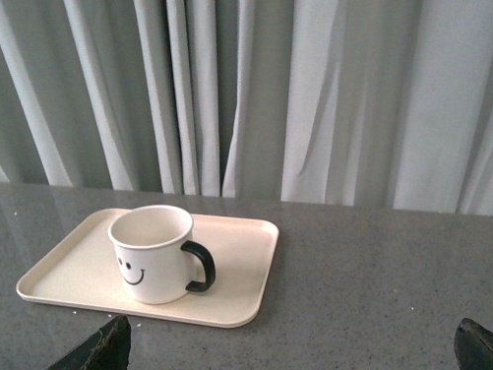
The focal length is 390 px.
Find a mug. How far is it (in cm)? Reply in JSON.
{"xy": [137, 231], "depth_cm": 48.6}
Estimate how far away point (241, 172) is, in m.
0.69
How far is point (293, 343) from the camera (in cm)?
41.1
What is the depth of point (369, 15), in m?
0.50
